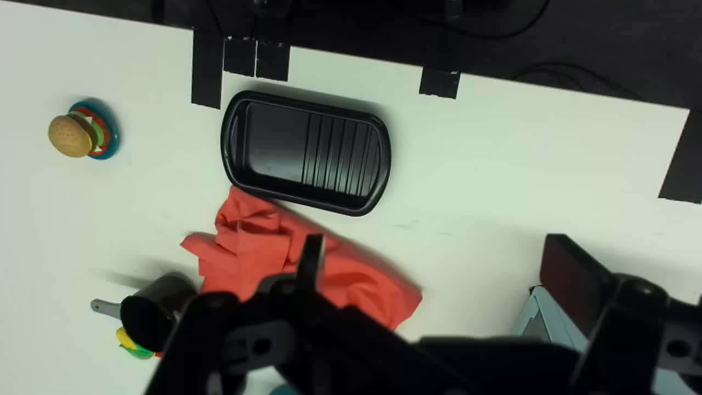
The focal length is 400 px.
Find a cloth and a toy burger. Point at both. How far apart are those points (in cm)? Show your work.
Cloth: at (351, 268), depth ≈ 62.4 cm
Toy burger: at (82, 131), depth ≈ 63.2 cm
Offset in the image plane ≈ 47.3 cm
Depth offset = 63.2 - 62.4 = 0.8 cm
Distance = sqrt(offset in the image plane^2 + depth offset^2) = sqrt(47.3^2 + 0.8^2) = 47.3 cm
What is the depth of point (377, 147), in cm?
57.0
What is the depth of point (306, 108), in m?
0.568
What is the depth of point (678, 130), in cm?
49.4
